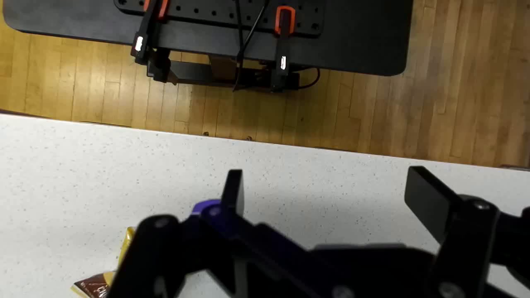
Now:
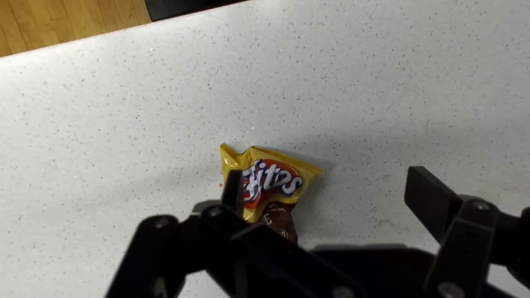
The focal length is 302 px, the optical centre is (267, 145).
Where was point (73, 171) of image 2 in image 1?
[6, 209]
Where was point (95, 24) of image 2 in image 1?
[98, 59]
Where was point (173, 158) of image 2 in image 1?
[90, 224]
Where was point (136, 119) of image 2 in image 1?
[73, 187]
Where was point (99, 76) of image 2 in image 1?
[60, 149]
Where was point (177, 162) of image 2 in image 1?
[91, 228]
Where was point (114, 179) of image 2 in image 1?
[36, 225]
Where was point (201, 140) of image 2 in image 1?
[116, 217]
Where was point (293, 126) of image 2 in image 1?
hidden
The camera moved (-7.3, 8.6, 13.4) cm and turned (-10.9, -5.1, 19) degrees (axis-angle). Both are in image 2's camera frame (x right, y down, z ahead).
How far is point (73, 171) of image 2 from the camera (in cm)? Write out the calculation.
In image 1: (6, 209)
Lens distortion: small
With the camera's turn undone = (6, 209) rotated by (10.9, 5.1, -19) degrees = (81, 218)
Parallax in y = 218 - 171 = 47 px
Pixels from centre = 218 - 145 = 73 px
Depth = (focal length × move down - pixels from centre × move ahead) / parallax = (302 × 8.6 - 73 × 13.4) / 47 = (2597.2 - 978.2) / 47 = 1619 / 47 = 34.4 cm
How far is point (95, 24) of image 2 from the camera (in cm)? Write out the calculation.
In image 1: (98, 59)
Lens distortion: small
With the camera's turn undone = (98, 59) rotated by (10.9, 5.1, -19) degrees = (95, 58)
Parallax in y = 58 - 24 = 34 px
Pixels from centre = 58 - 145 = -87 px
Depth = (focal length × move down - pixels from centre × move ahead) / parallax = (302 × 8.6 - (-87) × 13.4) / 34 = (2597.2 - (-1165.8)) / 34 = 3763 / 34 = 110.7 cm
